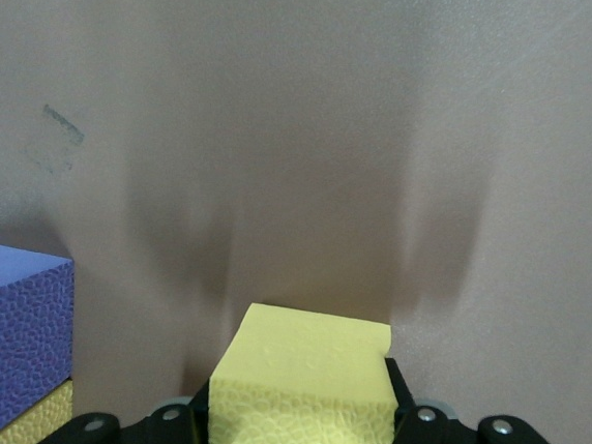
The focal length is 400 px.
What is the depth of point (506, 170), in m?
0.154
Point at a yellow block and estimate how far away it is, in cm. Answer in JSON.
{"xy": [302, 401], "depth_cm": 11.5}
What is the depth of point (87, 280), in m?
0.181
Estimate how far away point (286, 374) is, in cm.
12.1
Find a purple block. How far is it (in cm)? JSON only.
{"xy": [35, 279], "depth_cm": 16.0}
